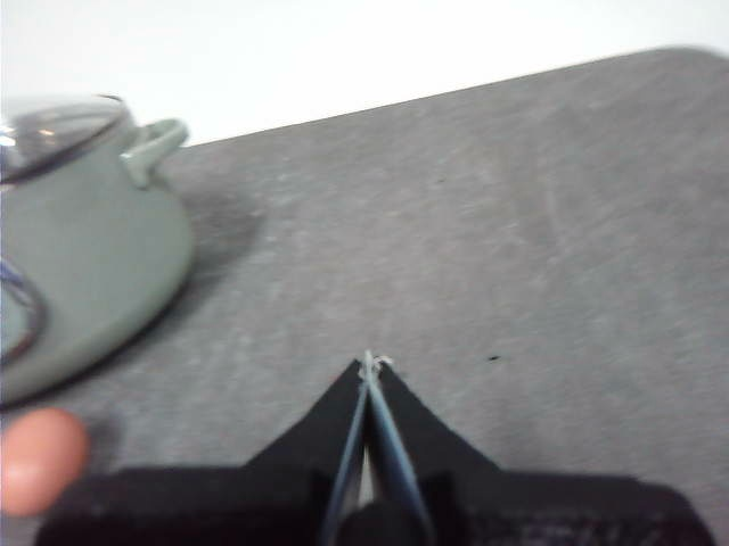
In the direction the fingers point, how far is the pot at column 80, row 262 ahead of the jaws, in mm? 176
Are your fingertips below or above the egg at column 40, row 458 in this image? above
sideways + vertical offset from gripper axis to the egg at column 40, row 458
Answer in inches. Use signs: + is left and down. [+6.4, +4.1]
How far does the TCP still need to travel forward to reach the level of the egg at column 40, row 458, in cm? 8.8
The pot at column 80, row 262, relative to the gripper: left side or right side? left
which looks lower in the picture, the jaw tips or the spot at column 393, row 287 the jaw tips
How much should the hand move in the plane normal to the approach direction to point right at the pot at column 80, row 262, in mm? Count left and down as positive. [+175, +34]
